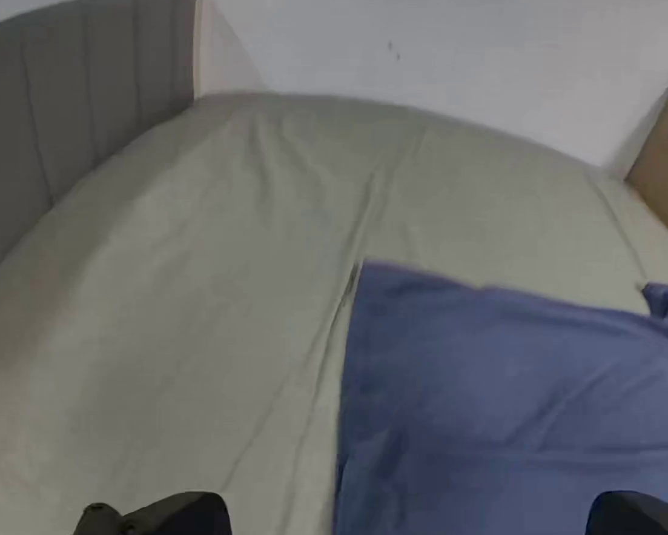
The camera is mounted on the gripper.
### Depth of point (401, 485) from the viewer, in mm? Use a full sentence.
The camera is separated from point (401, 485) by 202 millimetres.

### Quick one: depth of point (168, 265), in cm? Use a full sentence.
The camera is separated from point (168, 265) by 37.2 centimetres.

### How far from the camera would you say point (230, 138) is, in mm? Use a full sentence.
Along the camera's viewing axis, point (230, 138) is 665 millimetres out.

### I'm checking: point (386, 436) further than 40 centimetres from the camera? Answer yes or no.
no

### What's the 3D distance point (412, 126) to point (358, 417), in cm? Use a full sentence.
Going straight from point (412, 126) to point (358, 417) covers 76.8 centimetres.

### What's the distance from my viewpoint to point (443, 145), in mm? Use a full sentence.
The distance between the lens and point (443, 145) is 738 millimetres.

